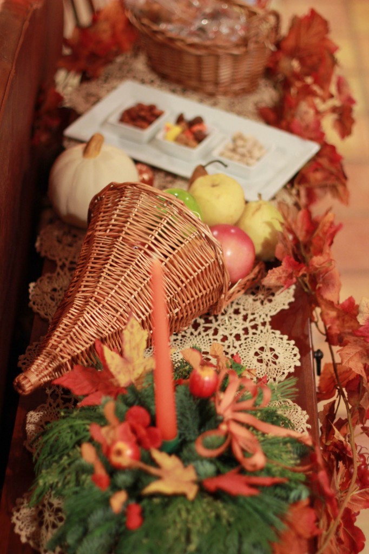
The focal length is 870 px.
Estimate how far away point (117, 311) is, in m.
1.032
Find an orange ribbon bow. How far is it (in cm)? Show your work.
Position in the image: (243, 422)
Edge pixels: (228, 370), (256, 470)
Size in the image = sqrt((256 - 228)^2 + (470 - 370)^2) = 104 px
Actual size ≈ 10.7 cm
Distance = focal length * actual size / size in the image = 870 * 10.7 / 104 = 89.5 cm
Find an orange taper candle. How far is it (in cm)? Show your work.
Position in the image: (163, 359)
Edge pixels: (156, 259), (167, 439)
Size in the image = sqrt((167 - 156)^2 + (439 - 259)^2) = 180 px
Actual size ≈ 17.4 cm
Distance = focal length * actual size / size in the image = 870 * 17.4 / 180 = 84.1 cm
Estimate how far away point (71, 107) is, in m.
1.558
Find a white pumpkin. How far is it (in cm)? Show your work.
Position in the image: (86, 177)
Edge pixels: (53, 207), (118, 148)
Size in the image = sqrt((118 - 53)^2 + (207 - 148)^2) = 88 px
Actual size ≈ 12.8 cm
Distance = focal length * actual size / size in the image = 870 * 12.8 / 88 = 126.5 cm
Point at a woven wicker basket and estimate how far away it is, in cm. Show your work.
Position in the image: (129, 278)
Edge pixels: (16, 377), (198, 221)
Size in the image = sqrt((198 - 16)^2 + (377 - 221)^2) = 240 px
Actual size ≈ 29.3 cm
Distance = focal length * actual size / size in the image = 870 * 29.3 / 240 = 106.2 cm
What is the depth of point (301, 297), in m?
1.226
